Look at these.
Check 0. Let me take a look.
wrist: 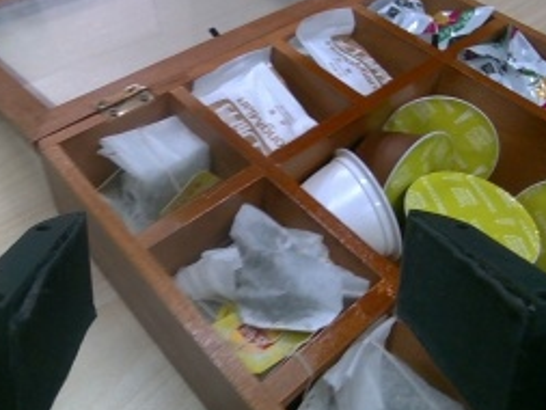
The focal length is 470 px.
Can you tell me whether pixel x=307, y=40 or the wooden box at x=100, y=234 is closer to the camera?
the wooden box at x=100, y=234
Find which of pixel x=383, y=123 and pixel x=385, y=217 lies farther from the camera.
pixel x=383, y=123
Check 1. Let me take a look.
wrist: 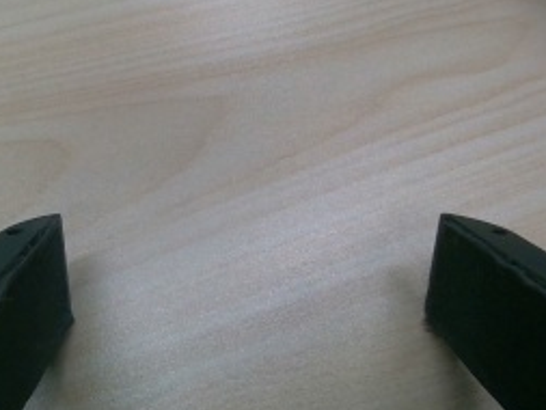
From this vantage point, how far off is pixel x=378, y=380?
~10.1 cm
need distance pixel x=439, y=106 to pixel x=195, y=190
~7.1 cm
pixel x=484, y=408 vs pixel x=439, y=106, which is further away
pixel x=439, y=106
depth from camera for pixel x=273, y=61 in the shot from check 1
~13.6 cm
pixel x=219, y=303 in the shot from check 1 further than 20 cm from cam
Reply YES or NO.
NO
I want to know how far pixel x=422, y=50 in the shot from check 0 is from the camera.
~25.7 cm
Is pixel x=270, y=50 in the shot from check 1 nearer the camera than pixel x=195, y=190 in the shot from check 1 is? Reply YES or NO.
NO
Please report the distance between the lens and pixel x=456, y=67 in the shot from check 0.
~25.0 cm
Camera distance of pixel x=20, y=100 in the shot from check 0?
~19.9 cm
